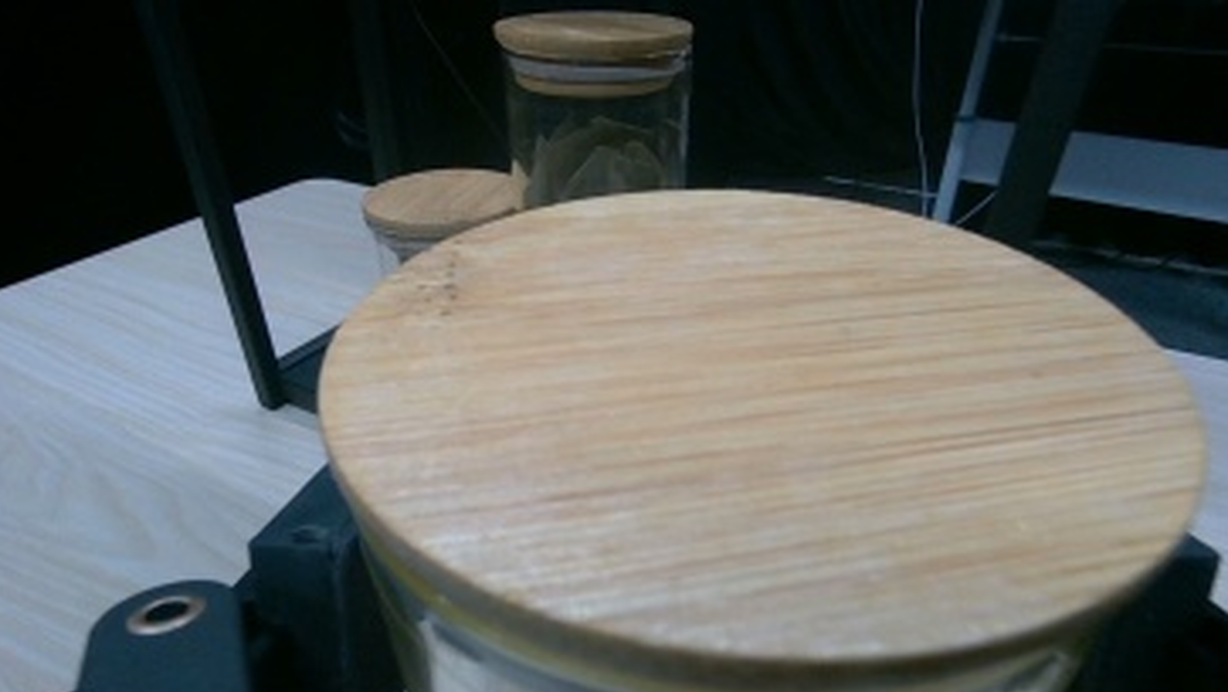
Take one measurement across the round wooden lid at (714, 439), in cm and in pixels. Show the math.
Real size ≈ 7.3 cm
Edges: (318, 410), (1201, 476)
Size in pixels = √((1201 − 318)² + (476 − 410)²) = 885 px
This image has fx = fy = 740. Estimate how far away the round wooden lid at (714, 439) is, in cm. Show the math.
Depth = focal length × real size / size in pixels = 740 × 7.3 / 885 = 6.1 cm
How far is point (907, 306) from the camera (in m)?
0.079
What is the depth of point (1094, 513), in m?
0.055
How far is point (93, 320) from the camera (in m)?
0.432
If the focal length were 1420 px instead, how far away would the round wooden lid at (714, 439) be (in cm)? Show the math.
Depth = focal length × real size / size in pixels = 1420 × 7.3 / 885 = 11.7 cm
